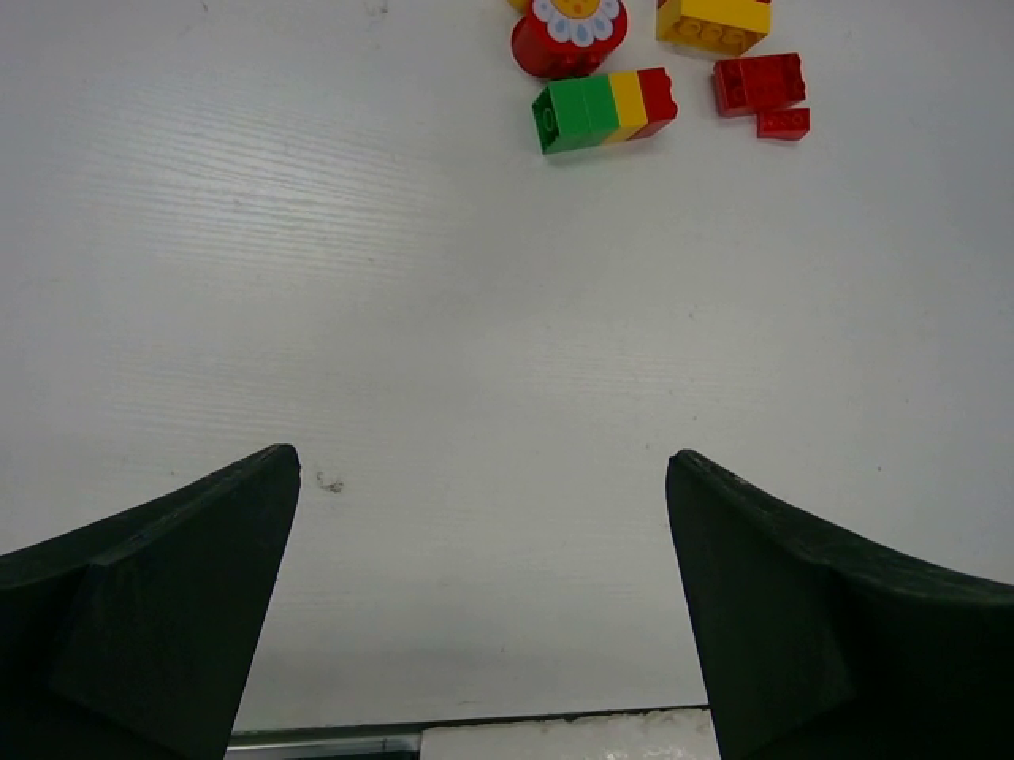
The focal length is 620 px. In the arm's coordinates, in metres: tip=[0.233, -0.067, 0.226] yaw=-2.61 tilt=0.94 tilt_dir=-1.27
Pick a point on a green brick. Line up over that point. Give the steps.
Green brick: pixel (604, 119)
Spot straight below the gripper: (380, 426)
Gap right in the image: about 0.122 m
Gap up in the image: about 0.176 m
Image right, in the arm's axes = (cos(yaw), sin(yaw)) = (cos(-2.61), sin(-2.61)) = (-0.862, -0.507)
Image up, in the arm's axes = (-sin(yaw), cos(yaw)) = (0.507, -0.862)
Move = gap right * image right + gap up * image up = 0.122 * (-0.862, -0.507) + 0.176 * (0.507, -0.862) = (-0.016, -0.214) m
New position = tip + move = (0.233, -0.067) + (-0.016, -0.214) = (0.217, -0.281) m
Distance to move = sqrt((-0.016)^2 + (-0.214)^2) = 0.215 m
Lined up to begin with (within 0.02 m)? 0.215 >= 0.02, so no
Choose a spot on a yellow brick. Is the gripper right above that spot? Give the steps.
Yellow brick: pixel (625, 83)
Spot straight below the gripper: (380, 426)
Gap right in the image: about 0.135 m
Gap up in the image: about 0.199 m
Image right, in the arm's axes = (cos(yaw), sin(yaw)) = (cos(-2.61), sin(-2.61)) = (-0.862, -0.507)
Image up, in the arm's axes = (-sin(yaw), cos(yaw)) = (0.507, -0.862)
Move = gap right * image right + gap up * image up = 0.135 * (-0.862, -0.507) + 0.199 * (0.507, -0.862) = (-0.015, -0.240) m
New position = tip + move = (0.233, -0.067) + (-0.015, -0.240) = (0.218, -0.307) m
Distance to move = sqrt((-0.015)^2 + (-0.240)^2) = 0.240 m
Lined up (within 0.02 m)? 0.240 >= 0.02, so no
